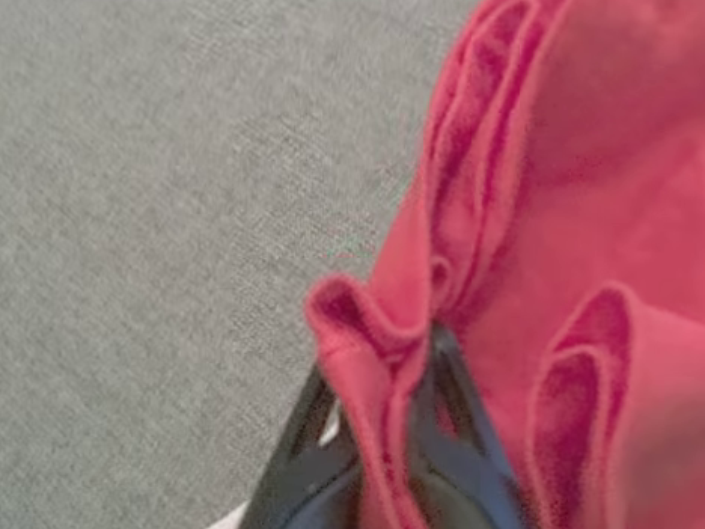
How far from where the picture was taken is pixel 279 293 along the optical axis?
0.192 m

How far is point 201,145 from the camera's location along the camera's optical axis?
22.4 centimetres

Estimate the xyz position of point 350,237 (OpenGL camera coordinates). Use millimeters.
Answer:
(-1, 7, -188)

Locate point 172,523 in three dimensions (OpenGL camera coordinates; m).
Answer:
(-0.045, -0.065, -0.185)

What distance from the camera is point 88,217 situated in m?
0.233

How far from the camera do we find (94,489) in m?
0.200

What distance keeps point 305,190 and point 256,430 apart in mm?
64

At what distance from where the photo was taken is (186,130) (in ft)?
0.751

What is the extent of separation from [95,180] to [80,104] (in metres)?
0.032

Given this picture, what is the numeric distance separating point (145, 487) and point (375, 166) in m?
0.102

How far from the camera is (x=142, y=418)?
0.656 feet

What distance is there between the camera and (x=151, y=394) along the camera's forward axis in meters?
0.202

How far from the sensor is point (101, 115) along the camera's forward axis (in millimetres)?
247

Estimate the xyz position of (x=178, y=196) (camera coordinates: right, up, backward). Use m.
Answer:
(-0.051, 0.020, -0.220)

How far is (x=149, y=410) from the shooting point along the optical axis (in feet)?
0.656
